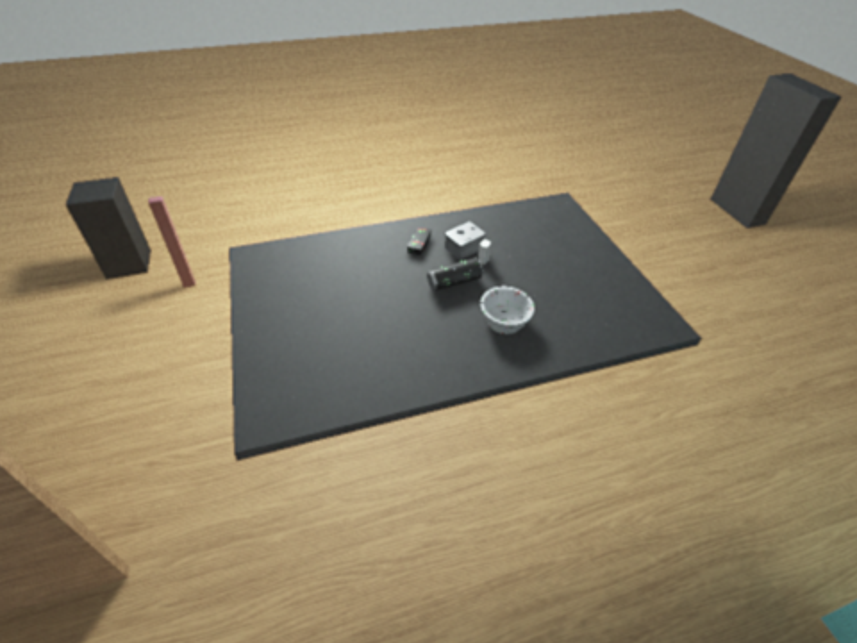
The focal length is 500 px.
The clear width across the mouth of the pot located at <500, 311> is 11 centimeters.
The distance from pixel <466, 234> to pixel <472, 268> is 13 centimeters.
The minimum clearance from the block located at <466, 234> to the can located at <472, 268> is 5 centimeters.
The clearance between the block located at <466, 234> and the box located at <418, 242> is 5 centimeters.
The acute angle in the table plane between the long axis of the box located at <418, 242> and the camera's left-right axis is 72 degrees.
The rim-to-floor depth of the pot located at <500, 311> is 4 centimeters.
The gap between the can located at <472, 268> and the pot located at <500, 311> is 8 centimeters.
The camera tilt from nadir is 42 degrees.
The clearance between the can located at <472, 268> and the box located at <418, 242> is 10 centimeters.
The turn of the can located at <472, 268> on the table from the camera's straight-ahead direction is 65 degrees.
